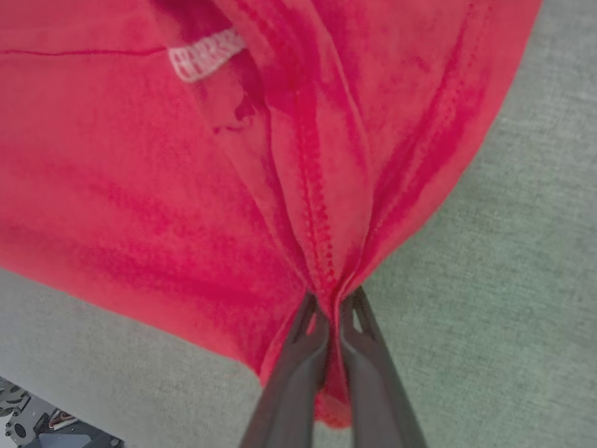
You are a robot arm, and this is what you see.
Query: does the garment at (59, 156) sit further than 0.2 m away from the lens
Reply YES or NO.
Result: NO
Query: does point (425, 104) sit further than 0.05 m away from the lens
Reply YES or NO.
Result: YES
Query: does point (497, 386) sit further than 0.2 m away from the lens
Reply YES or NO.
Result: NO
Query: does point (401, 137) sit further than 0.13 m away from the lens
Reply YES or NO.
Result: NO
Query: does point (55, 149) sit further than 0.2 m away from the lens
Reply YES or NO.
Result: NO
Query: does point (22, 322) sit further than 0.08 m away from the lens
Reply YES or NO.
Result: YES
